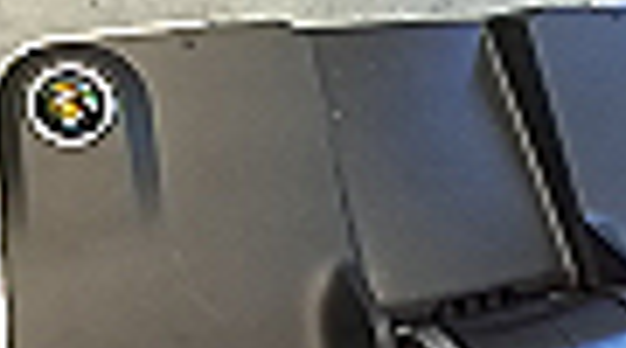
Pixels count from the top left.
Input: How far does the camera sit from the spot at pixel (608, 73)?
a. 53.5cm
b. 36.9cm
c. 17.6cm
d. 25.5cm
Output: a. 53.5cm
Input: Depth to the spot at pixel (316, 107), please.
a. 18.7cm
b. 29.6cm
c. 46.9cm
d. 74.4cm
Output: c. 46.9cm
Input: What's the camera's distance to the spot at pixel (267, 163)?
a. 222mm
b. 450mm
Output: b. 450mm
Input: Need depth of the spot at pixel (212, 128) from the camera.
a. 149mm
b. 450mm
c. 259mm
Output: b. 450mm
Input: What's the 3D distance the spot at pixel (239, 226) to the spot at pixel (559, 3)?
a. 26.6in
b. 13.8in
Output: a. 26.6in
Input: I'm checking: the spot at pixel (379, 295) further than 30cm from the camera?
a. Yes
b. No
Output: a. Yes
